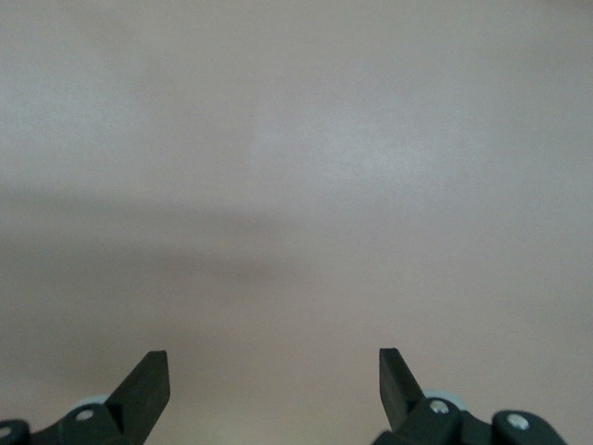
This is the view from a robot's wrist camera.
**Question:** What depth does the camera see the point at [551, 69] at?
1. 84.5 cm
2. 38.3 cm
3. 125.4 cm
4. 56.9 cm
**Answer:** 4

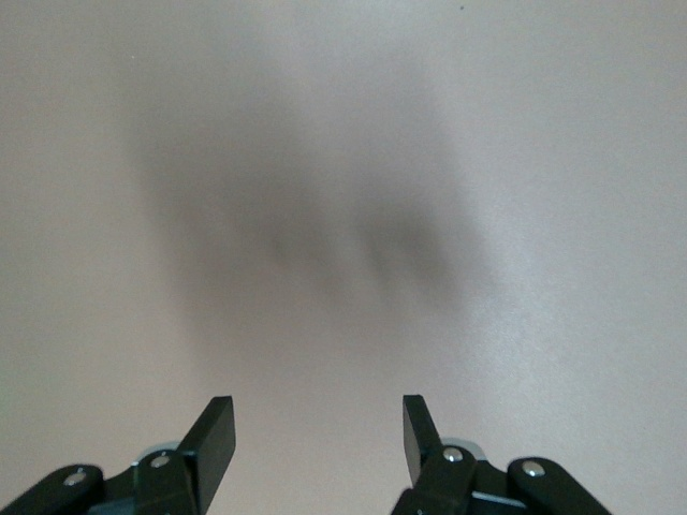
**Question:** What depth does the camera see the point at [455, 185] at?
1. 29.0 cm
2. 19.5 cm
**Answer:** 1

